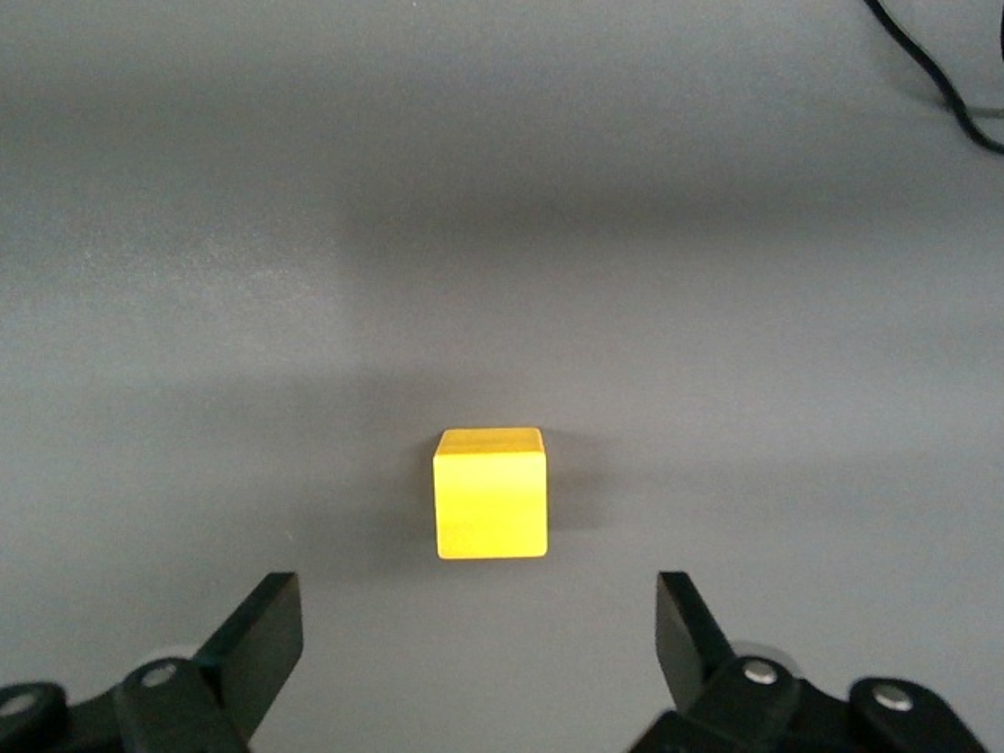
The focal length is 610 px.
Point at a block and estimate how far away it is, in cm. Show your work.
Location: (491, 493)
Opposite edges: (488, 429), (492, 559)
Size in pixels = √((492 − 488)² + (559 − 429)²) = 130 px
Physical size ≈ 6.3 cm
Distance = focal length × physical size / size in pixels = 610 × 6.3 / 130 = 29.6 cm
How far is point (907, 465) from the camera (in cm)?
32.3
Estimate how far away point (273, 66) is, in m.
0.29
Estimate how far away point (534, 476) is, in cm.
27.0
